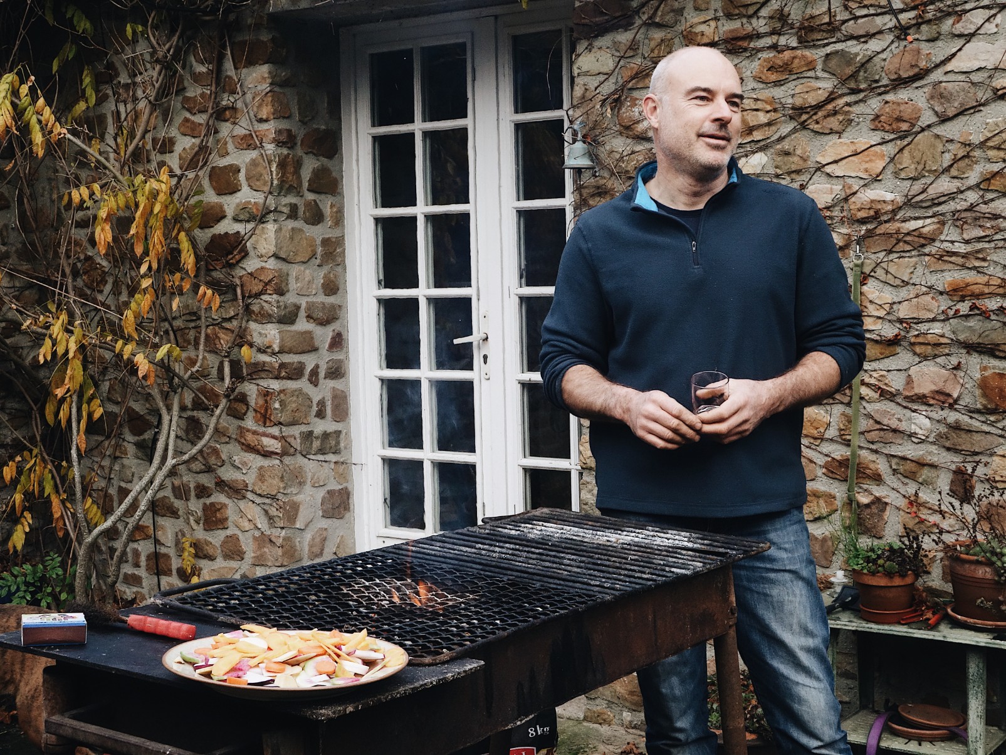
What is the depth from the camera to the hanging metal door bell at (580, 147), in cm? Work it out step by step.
Opposite edges: (579, 120), (579, 169)
Actual span across the line of sight ≈ 17.4 cm
Apparent span = 169 − 120 = 49 px
Focal length ≈ 1170 px
Distance from the camera = focal length × actual span ÷ apparent span = 1170 × 17.4 ÷ 49 = 415.5 cm
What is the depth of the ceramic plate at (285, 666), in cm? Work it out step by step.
Opposite edges: (162, 655), (403, 668)
Actual span across the line of sight ≈ 33.5 cm
Apparent span = √((403 − 162)² + (668 − 655)²) = 241 px
Distance from the camera = focal length × actual span ÷ apparent span = 1170 × 33.5 ÷ 241 = 162.6 cm
